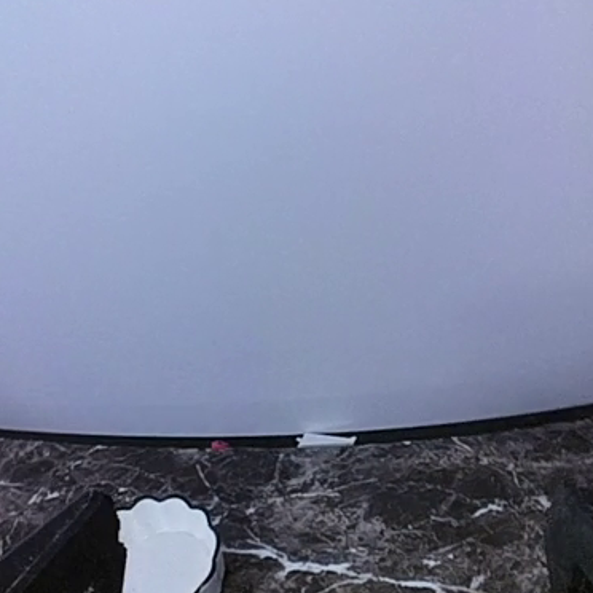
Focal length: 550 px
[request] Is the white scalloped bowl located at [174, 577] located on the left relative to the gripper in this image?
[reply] Yep.
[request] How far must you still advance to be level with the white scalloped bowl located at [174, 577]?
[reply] Around 6.8 inches.
